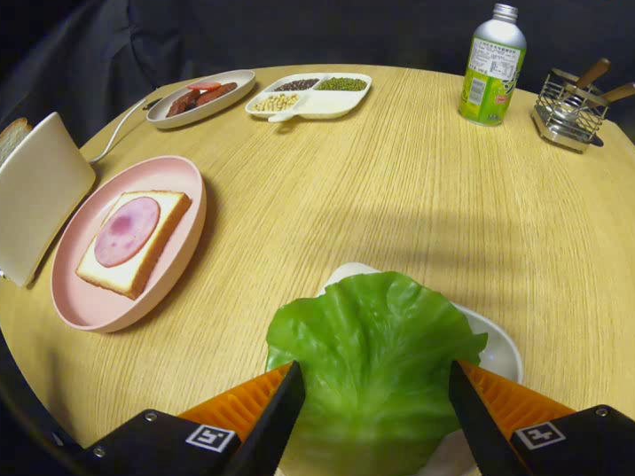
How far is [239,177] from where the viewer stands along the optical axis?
0.951ft

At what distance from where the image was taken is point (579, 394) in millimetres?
107

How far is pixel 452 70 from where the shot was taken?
1.498ft

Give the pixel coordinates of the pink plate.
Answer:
[95, 302]

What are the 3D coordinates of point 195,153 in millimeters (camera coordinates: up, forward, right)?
(124, 343, -163)

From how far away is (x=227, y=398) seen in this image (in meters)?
0.103

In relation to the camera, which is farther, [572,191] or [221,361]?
[572,191]

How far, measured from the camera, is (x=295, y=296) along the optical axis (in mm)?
197

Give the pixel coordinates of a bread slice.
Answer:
(6, 143)

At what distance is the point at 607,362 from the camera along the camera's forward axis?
111 mm

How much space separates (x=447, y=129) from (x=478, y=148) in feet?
0.153

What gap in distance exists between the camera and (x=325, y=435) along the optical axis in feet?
0.366

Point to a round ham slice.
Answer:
(127,230)

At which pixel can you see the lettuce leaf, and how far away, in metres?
(374, 364), 0.127 metres

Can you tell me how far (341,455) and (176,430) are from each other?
3.32 inches

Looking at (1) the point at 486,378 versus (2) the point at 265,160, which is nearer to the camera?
(1) the point at 486,378

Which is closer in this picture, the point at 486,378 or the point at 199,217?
the point at 486,378

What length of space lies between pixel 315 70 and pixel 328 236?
1.463ft

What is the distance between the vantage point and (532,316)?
152 millimetres

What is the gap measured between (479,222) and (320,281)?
13.5cm

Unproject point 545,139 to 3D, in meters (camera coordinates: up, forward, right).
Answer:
(0.148, 0.258, 0.270)

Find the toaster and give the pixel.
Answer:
(31,198)
